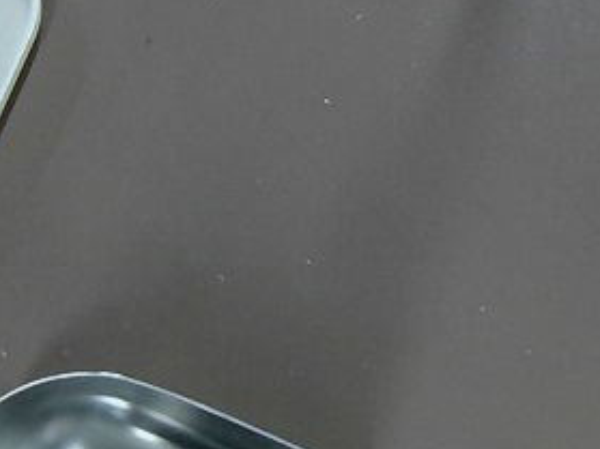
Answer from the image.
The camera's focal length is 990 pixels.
Say how far the spot at (x=65, y=31) is from the spot at (x=512, y=187). Measure in inches. Round it. Spell it out.
Answer: Seven inches
Tell me the distance between the spot at (x=35, y=69) and the spot at (x=160, y=338). Measure in inches. Round it. Spell it out.
Answer: Five inches
What's the depth to the spot at (x=229, y=329) in inches? Round it. Spell it out.
Answer: Fifteen inches
